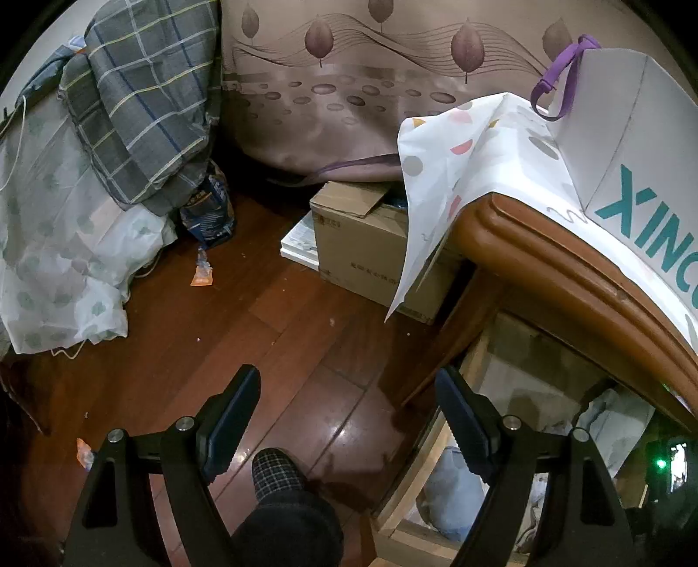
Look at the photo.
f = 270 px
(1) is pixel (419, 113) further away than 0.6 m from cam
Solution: no
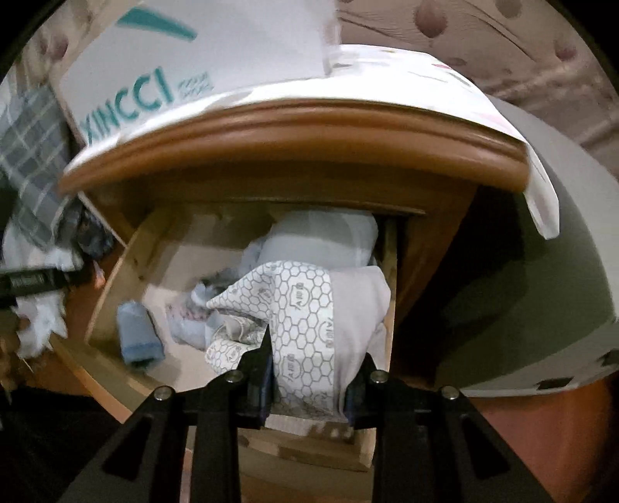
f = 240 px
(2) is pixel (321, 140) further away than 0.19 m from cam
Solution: no
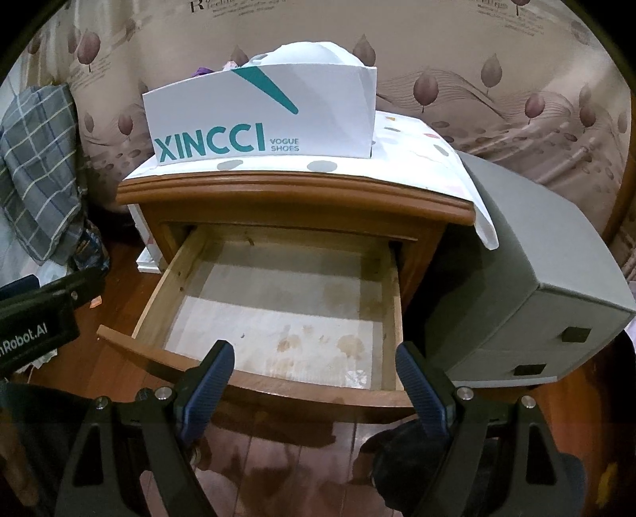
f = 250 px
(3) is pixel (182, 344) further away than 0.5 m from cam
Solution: no
